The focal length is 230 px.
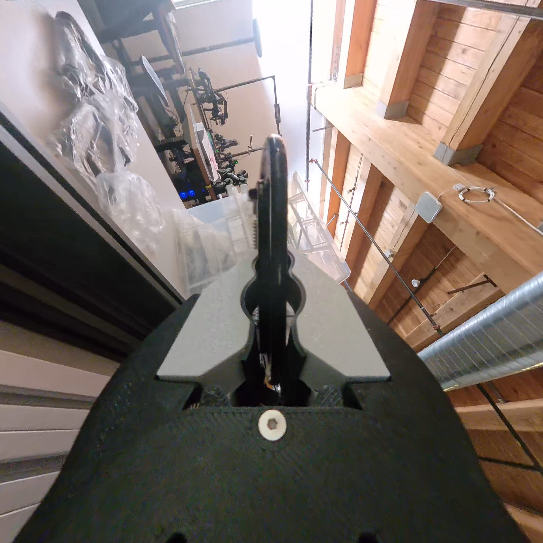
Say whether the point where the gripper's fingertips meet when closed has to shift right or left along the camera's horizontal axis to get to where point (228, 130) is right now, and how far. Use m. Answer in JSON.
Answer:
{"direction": "left", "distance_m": 0.710}

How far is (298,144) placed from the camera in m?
4.682

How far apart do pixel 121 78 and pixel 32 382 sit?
0.526 m

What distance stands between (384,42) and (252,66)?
6.158 ft

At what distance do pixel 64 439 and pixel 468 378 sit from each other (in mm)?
3021

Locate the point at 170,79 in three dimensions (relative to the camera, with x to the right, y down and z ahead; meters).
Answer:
(-1.326, -2.509, 2.979)

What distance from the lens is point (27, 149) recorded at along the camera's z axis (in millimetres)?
131

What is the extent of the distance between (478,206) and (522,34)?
1180 mm

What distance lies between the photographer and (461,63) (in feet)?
7.511

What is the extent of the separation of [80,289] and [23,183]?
0.080m

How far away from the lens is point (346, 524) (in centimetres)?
3.8

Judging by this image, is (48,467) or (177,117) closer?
(48,467)

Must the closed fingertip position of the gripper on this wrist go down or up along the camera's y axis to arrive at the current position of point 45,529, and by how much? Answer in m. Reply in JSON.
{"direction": "down", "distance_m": 0.062}

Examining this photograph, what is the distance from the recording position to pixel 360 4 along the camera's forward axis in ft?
9.905

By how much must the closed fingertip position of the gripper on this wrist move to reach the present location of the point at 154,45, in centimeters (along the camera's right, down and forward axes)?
(-158.1, -304.3, 293.4)

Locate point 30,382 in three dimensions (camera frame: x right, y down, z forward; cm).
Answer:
(-13.0, 6.0, 12.3)

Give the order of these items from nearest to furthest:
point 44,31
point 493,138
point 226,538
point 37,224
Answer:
point 226,538, point 37,224, point 44,31, point 493,138

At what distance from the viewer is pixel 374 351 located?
0.071 m

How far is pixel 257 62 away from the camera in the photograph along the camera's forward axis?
349.8 centimetres

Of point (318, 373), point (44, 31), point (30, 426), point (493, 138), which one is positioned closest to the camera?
point (318, 373)

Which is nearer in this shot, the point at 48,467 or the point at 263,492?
the point at 263,492

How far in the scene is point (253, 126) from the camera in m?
3.789

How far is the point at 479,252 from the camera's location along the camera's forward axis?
1970 millimetres

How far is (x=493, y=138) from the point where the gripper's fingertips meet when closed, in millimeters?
3242

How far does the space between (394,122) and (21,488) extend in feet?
13.083

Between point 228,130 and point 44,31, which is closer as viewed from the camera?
point 44,31

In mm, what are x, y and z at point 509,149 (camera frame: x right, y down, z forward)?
(2210, -1132, 2118)
